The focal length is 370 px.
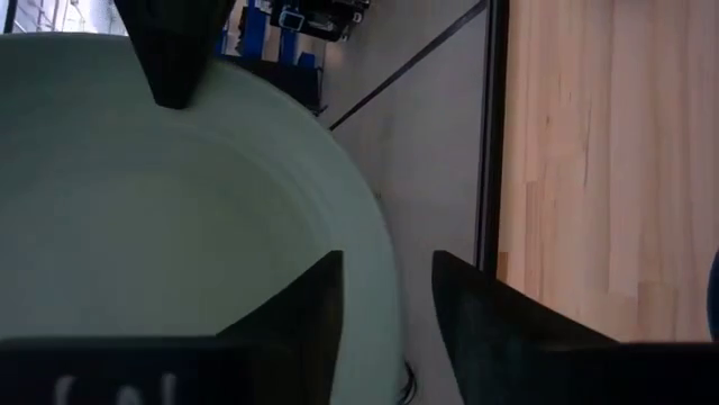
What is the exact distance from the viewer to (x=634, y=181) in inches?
11.53

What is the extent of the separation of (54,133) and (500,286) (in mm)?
185

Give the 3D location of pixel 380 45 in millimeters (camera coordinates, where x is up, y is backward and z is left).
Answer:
(1470, -3321, -165)

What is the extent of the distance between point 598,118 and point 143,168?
36.0 cm

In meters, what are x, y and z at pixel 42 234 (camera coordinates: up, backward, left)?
(-0.013, -0.163, 0.145)

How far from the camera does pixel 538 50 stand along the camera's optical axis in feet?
1.319

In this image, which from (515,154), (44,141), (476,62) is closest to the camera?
(44,141)

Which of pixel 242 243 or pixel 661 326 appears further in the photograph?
pixel 661 326

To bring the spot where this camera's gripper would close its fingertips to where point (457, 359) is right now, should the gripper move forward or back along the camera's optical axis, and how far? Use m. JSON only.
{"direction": "back", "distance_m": 0.022}

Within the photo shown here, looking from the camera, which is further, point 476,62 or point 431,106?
point 431,106

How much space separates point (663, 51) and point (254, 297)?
1.147ft

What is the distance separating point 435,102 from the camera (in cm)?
229.3

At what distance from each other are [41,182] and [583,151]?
1.297 ft

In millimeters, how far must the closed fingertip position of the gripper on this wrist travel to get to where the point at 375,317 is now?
49

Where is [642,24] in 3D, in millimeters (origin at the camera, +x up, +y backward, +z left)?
(152, -300, -233)

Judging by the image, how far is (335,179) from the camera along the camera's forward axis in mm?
155

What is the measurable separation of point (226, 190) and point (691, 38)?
1.119 feet

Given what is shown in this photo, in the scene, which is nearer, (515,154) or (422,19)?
(515,154)

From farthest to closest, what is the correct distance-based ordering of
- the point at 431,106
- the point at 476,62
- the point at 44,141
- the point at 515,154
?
1. the point at 431,106
2. the point at 476,62
3. the point at 515,154
4. the point at 44,141

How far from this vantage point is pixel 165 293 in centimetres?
17.3

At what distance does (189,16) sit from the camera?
12.3cm

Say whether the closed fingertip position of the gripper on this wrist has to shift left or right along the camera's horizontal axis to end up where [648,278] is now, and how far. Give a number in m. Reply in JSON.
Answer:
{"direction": "right", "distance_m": 0.209}

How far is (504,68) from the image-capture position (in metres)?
0.448

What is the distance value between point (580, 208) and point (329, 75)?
497.4 centimetres

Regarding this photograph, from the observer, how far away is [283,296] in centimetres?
7.4

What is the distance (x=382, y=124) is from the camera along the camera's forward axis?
3039 millimetres

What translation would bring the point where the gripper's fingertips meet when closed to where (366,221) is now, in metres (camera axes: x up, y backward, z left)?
(0.013, -0.047, 0.008)
